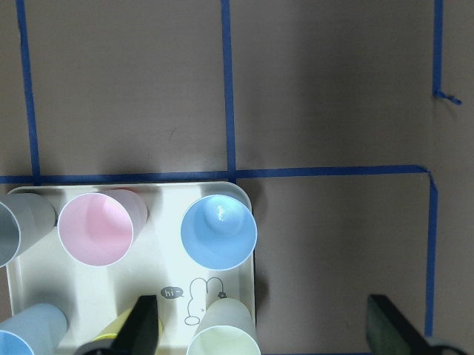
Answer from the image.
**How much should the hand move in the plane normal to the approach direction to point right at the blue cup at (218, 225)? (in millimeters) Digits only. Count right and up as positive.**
[-38, -25]

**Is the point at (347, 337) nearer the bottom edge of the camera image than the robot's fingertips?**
yes

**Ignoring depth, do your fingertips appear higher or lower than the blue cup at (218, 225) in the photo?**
lower

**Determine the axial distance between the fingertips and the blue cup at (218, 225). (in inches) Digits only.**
9.8

